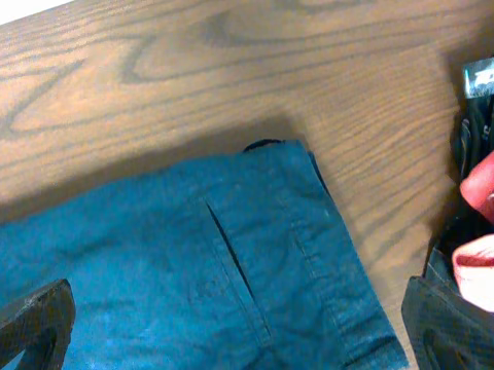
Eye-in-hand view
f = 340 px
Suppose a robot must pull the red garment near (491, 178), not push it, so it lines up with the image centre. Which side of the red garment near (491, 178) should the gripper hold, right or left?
Left
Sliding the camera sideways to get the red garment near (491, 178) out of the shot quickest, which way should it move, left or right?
Left
